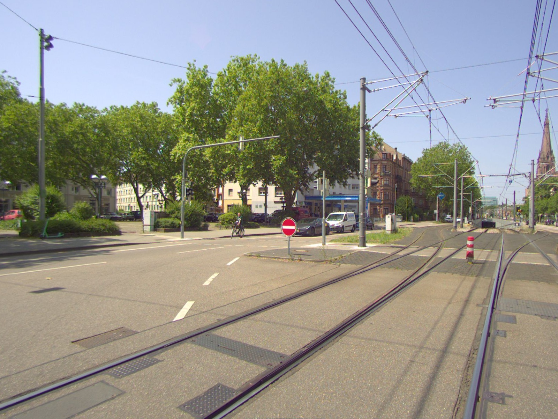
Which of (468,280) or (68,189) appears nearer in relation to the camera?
(468,280)

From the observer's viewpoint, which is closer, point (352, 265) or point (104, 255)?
point (352, 265)

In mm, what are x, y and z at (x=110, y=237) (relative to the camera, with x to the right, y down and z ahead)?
(-8731, 1411, 17926)

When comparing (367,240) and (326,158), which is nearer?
(367,240)

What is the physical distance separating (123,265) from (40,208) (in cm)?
1618

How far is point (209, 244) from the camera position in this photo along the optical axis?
1560 cm

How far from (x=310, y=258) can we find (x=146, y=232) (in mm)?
15440

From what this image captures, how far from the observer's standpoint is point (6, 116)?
3899 centimetres

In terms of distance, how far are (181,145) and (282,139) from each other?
1610 cm

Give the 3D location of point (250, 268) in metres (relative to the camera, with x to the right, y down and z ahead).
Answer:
(-0.73, 1.48, 8.98)

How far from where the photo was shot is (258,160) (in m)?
41.6

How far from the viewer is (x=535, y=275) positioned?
27.1 feet

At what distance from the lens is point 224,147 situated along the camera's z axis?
147ft

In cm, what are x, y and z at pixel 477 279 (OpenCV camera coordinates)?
(443, 150, 756)

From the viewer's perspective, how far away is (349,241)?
1679cm

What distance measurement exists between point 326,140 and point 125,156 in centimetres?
3867

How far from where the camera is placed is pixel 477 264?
394 inches

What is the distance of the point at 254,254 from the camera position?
11724 millimetres

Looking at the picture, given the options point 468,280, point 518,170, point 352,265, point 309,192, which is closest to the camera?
point 468,280

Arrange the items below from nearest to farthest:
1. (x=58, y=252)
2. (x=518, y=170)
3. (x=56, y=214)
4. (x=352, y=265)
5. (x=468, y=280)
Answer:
1. (x=468, y=280)
2. (x=352, y=265)
3. (x=58, y=252)
4. (x=56, y=214)
5. (x=518, y=170)

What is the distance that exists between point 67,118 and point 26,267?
46.5 m

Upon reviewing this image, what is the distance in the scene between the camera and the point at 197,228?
1053 inches

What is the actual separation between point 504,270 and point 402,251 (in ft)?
13.4
